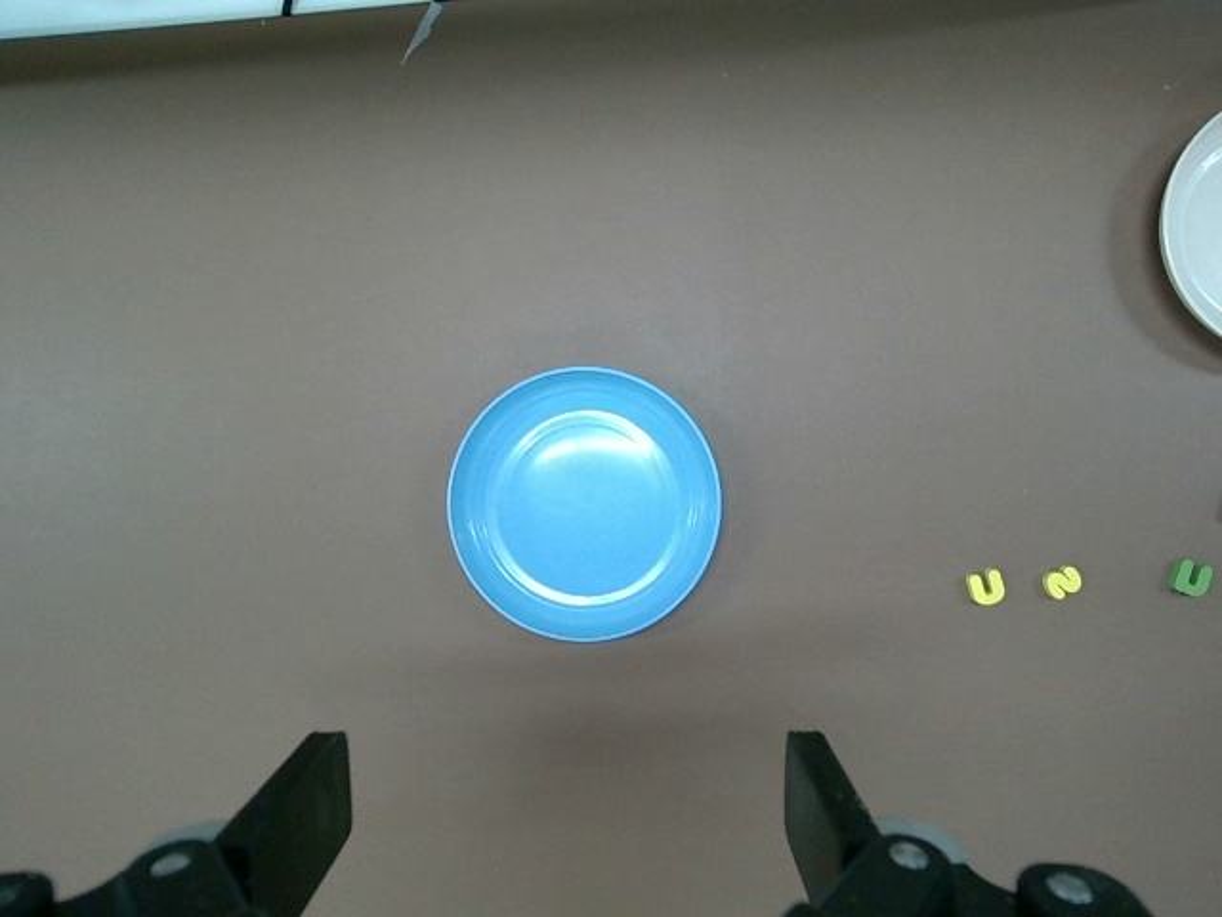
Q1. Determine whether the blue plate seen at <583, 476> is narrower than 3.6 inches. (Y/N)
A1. N.

